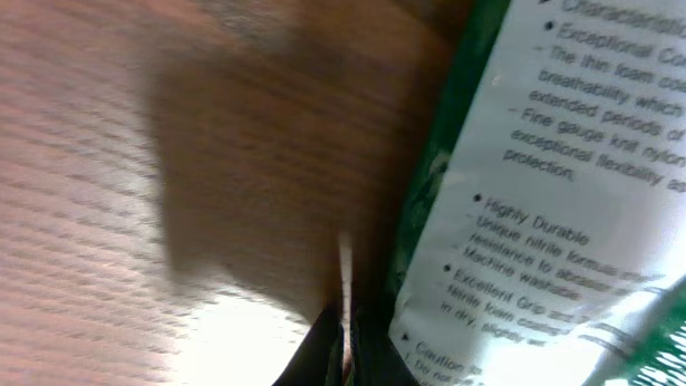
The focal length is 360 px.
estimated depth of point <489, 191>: 0.07 metres.
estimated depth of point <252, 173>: 0.08 metres.
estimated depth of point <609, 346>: 0.07 metres.
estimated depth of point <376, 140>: 0.08 metres.
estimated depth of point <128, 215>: 0.08 metres.
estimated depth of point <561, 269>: 0.07 metres.
